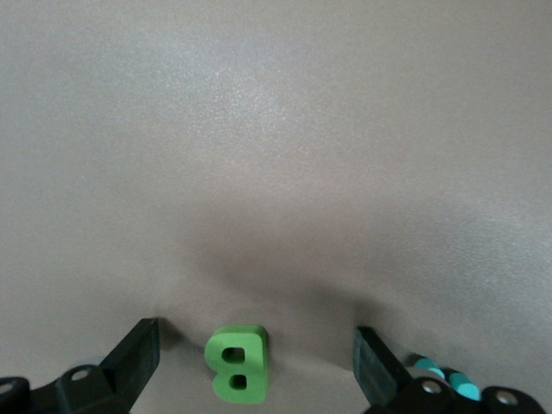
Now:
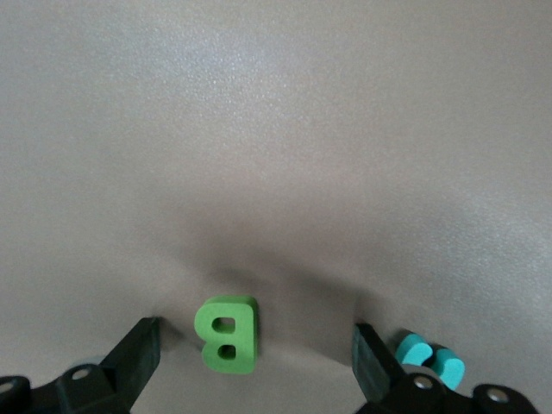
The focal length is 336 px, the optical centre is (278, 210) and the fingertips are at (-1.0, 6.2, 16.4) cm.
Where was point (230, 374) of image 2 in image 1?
[242, 404]
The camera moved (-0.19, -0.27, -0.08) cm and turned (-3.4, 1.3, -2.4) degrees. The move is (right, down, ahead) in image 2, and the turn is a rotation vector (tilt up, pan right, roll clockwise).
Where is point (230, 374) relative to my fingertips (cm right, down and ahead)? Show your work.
In image 1: (242, 404)
Lens distortion: small
Corrected for the turn = (242, 404) rotated by (3.4, -1.3, 2.4) degrees = (228, 377)
Disparity in y = 377 - 374 = 3 px, too small to triangulate
Depth ≈ 14.7 cm
Right of the camera = (x - centre x) × depth / focal length = (230 - 278) × 14.7 / 336 = -2.1 cm
Down from the camera = (y - centre y) × depth / focal length = (374 - 210) × 14.7 / 336 = 7.2 cm
From the fingertips = (right, down, depth) - fingertips = (-2.1, 7.2, 14.7) - (-1.0, 6.2, 16.4) = (-1.1, 1.0, -1.7) cm
Between the fingers? yes
